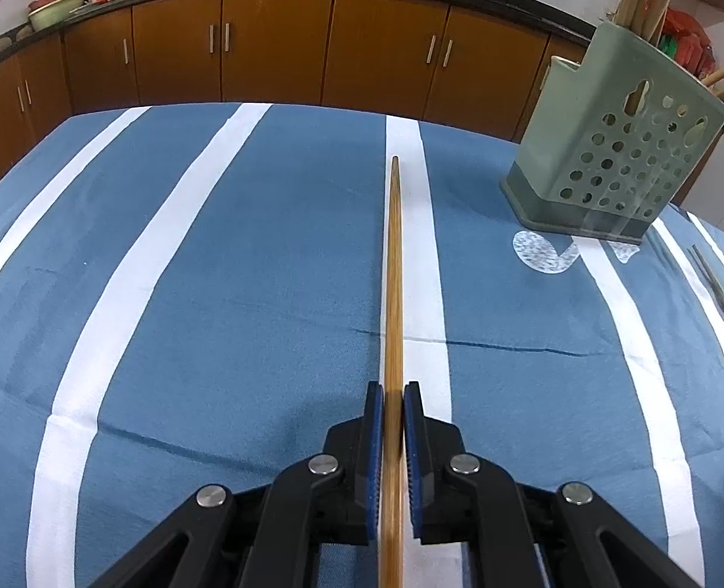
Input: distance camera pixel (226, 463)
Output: 4.2 inches
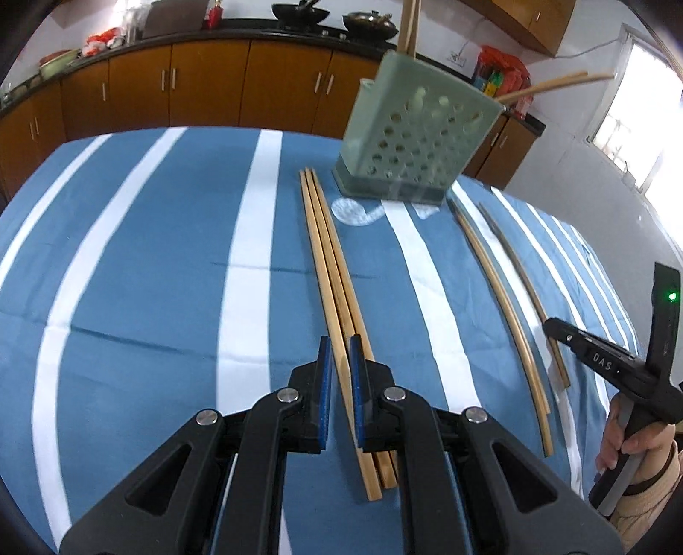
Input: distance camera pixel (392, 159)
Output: 8.9 inches
